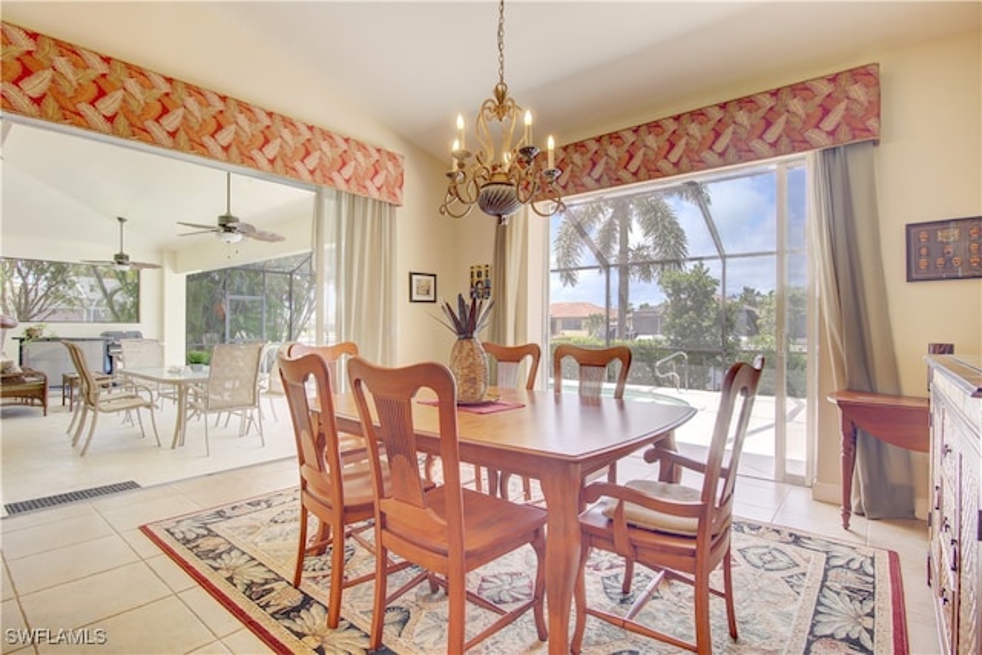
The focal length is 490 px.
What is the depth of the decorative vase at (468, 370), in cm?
224.6
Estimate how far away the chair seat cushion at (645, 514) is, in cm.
161.6
